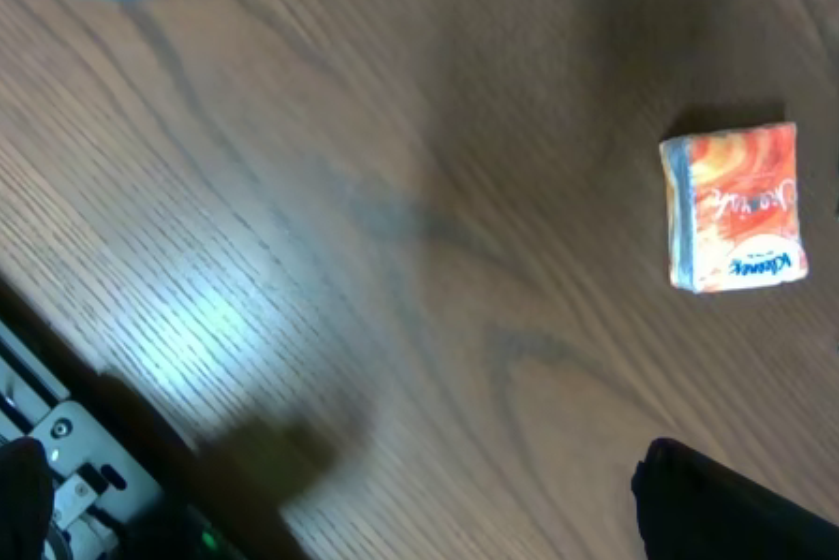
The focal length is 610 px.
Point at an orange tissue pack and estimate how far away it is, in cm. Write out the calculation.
Location: (731, 167)
Endpoints: (727, 132), (740, 287)
Size in pixels = sqrt((740 - 727)^2 + (287 - 132)^2) = 156 px
Actual size: about 7.1 cm
Distance = focal length * actual size / size in pixels = 610 * 7.1 / 156 = 27.8 cm
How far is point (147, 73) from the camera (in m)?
0.311
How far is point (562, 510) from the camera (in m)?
0.317
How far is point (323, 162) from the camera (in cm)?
31.0
